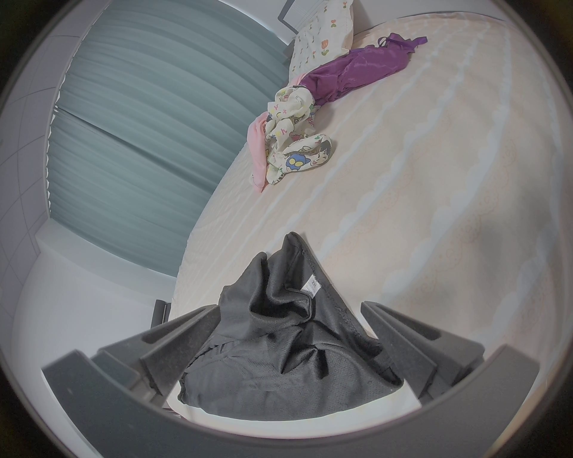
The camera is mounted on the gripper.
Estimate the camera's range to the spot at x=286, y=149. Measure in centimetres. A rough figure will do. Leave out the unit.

27

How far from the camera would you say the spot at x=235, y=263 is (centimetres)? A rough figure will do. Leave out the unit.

32

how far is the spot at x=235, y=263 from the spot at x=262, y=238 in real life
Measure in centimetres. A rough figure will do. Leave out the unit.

10

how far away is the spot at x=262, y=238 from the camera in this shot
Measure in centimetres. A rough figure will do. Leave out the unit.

27

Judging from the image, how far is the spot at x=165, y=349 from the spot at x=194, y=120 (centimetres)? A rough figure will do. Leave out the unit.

167

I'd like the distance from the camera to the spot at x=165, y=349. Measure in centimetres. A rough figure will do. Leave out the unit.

4

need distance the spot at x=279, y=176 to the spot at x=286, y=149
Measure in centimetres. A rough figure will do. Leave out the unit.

6

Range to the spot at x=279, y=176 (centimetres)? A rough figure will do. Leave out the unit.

31

